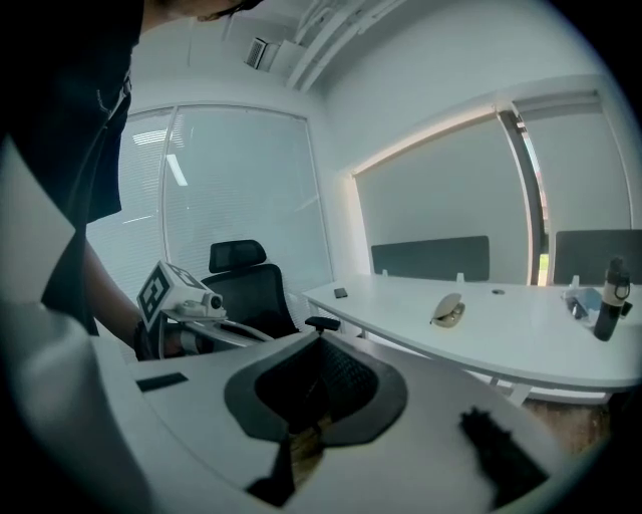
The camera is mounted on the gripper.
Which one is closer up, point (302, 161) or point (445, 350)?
point (445, 350)
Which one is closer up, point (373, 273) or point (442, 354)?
point (442, 354)
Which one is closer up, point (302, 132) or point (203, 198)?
point (203, 198)
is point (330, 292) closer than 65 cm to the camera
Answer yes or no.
no
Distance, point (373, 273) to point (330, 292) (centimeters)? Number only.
49.5
